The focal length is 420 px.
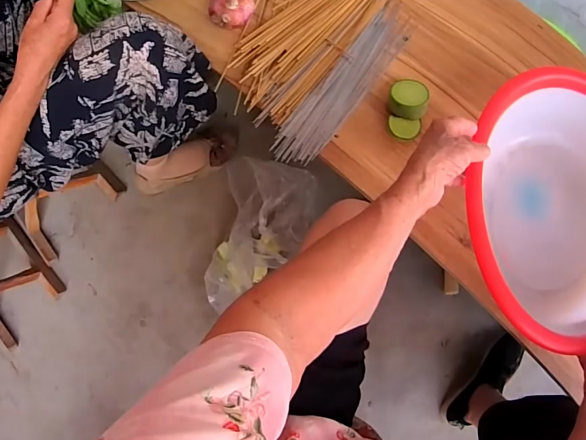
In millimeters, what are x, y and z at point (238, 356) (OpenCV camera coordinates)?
(-33, 95, 277)

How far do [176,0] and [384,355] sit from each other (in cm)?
80.9

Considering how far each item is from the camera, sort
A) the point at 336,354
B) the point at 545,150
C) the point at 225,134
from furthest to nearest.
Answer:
the point at 225,134 → the point at 545,150 → the point at 336,354

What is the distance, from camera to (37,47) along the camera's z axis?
410 mm

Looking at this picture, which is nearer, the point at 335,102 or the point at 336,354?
the point at 336,354

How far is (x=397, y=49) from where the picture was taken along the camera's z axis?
626 millimetres

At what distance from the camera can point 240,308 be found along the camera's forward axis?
328mm

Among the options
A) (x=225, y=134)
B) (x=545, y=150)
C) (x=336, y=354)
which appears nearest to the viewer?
(x=336, y=354)

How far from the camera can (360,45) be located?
0.626 meters

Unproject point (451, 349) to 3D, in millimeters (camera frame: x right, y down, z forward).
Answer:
(351, 282, 827)

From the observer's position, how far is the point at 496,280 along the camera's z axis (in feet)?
1.440

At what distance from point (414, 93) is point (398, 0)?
206mm

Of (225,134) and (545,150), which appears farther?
(225,134)

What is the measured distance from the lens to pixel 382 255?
367 mm

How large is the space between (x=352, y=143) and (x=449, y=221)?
0.603 feet

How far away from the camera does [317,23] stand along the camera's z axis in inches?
24.76

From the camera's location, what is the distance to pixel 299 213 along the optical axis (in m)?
0.749

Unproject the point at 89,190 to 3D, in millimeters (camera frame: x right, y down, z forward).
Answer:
(-477, -60, 899)

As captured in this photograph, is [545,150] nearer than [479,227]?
No

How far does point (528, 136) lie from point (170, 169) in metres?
0.680

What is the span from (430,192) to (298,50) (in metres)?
0.355

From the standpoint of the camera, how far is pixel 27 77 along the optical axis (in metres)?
0.408

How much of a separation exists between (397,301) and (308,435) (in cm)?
54.1
